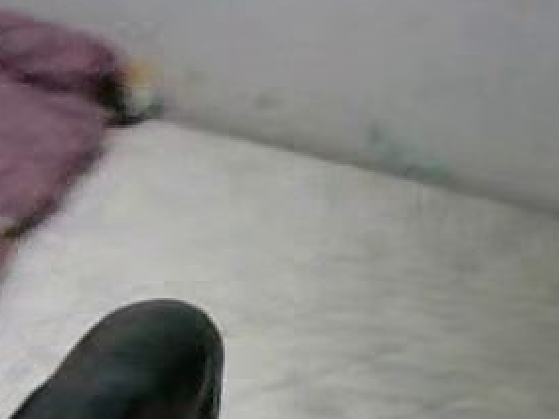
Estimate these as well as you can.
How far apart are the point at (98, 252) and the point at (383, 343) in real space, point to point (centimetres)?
~32.1 centimetres
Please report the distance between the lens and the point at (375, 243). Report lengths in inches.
It's about 42.7 inches away.
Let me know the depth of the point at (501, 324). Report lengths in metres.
0.942 metres from the camera.
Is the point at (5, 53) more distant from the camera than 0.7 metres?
Yes.
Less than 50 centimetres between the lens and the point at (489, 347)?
No.
